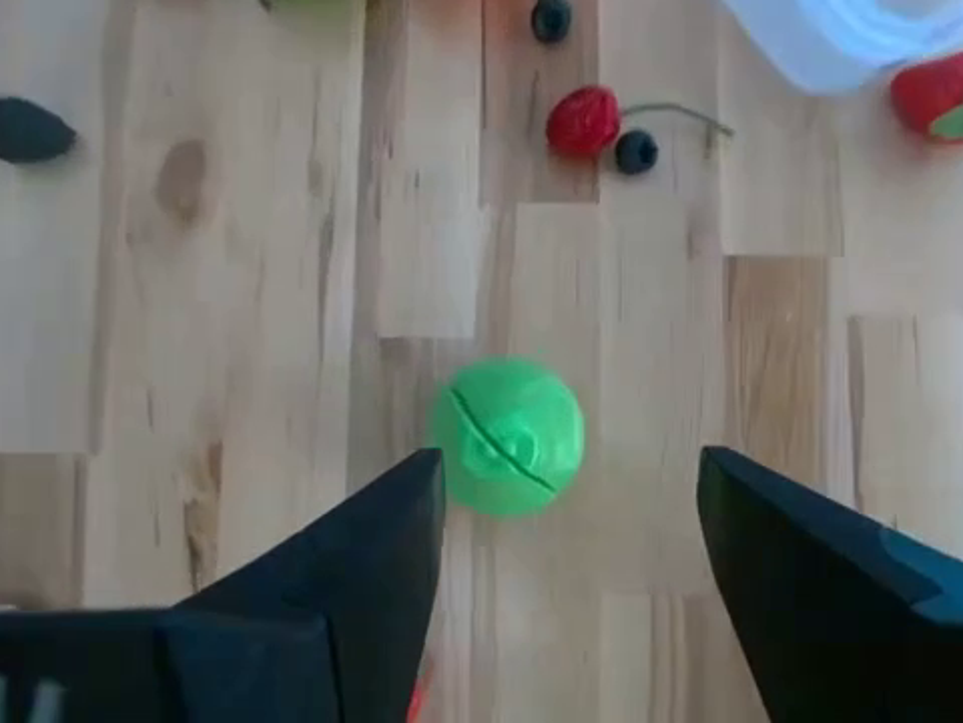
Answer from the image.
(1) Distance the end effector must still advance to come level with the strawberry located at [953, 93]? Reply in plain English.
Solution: About 142 mm along the axis.
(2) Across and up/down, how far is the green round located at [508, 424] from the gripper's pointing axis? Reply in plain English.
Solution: The sideways and vertical offset from the gripper's axis to the green round located at [508, 424] is 13 mm left and 21 mm down.
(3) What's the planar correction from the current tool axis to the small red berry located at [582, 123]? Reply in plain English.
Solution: Needs 12 mm right and 54 mm up to point at the small red berry located at [582, 123].
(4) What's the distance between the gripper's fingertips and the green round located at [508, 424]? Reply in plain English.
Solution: 66 mm.
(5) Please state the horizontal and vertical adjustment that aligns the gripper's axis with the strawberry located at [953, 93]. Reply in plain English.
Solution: Approximately 138 mm right and 65 mm up.
